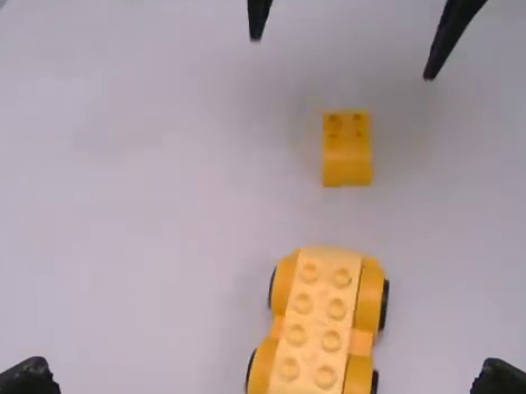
Operator: How far is the yellow plastic toy car from where the fingertips are in inches?
Robot: 4.0 in.
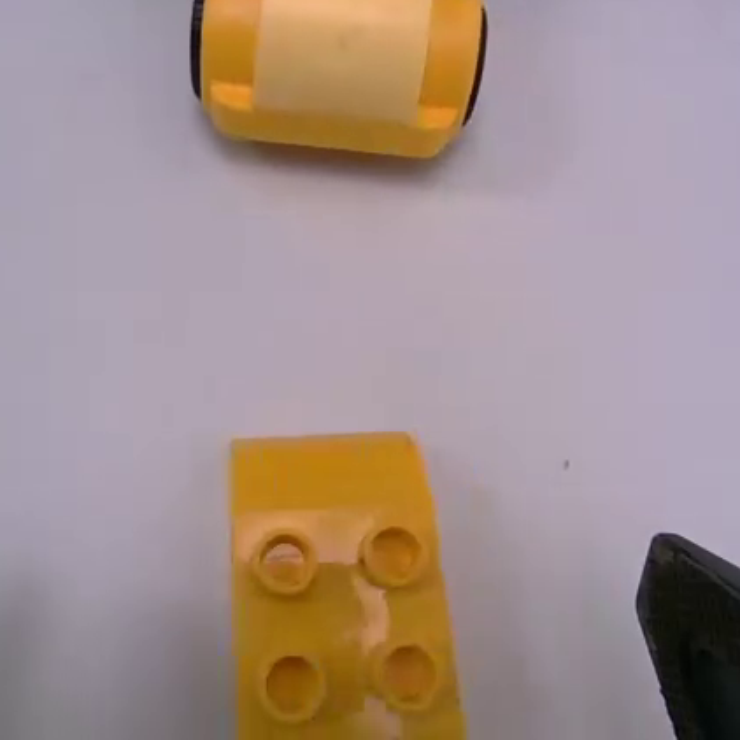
Operator: How far is the yellow studded block located at 339,590 from where the fingertips are in inches?
Robot: 0.3 in.
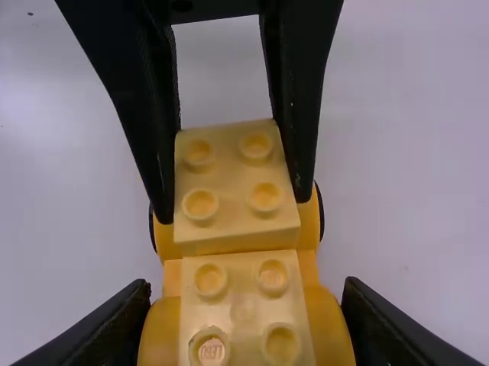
Operator: How far is the block located at 243,313 from where the fingertips are in inches?
Robot: 0.9 in.
